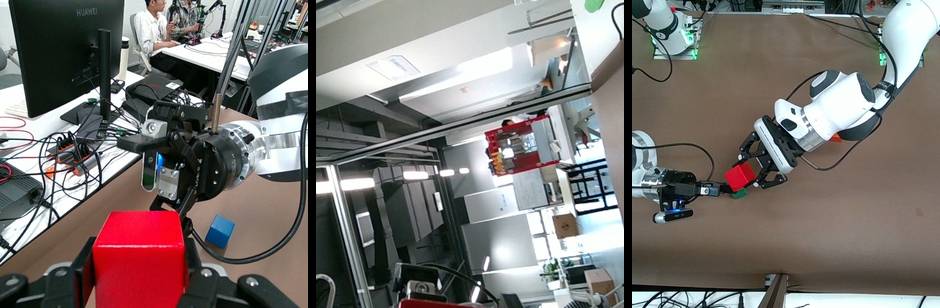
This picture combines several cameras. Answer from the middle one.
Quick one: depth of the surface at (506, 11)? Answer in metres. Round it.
2.8
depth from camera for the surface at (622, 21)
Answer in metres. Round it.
0.9
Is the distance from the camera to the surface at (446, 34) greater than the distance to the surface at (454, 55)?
No.
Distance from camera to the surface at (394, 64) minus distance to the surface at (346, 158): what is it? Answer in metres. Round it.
1.6
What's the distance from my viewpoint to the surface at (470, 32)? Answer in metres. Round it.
3.0
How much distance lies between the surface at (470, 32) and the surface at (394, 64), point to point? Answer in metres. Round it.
0.8
